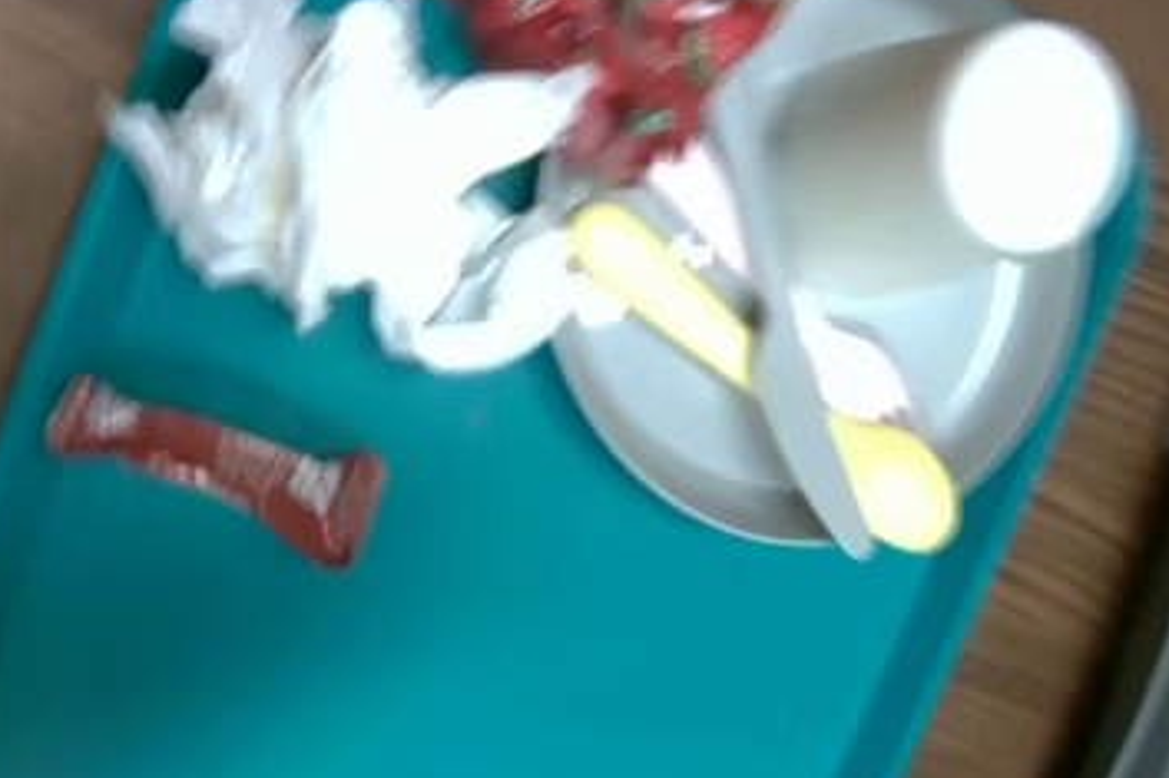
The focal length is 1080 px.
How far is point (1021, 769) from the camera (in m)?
0.43
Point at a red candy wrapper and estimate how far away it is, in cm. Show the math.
Location: (309, 498)
Edges: (57, 406), (369, 517)
Size in pixels = sqrt((369 - 57)^2 + (517 - 406)^2) = 331 px
Actual size ≈ 8.4 cm
Depth = focal length * actual size / size in pixels = 1080 * 8.4 / 331 = 27.4 cm
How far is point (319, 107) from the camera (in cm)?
23.5
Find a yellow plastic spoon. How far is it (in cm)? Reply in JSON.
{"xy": [620, 249], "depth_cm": 31.5}
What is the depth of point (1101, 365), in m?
0.40
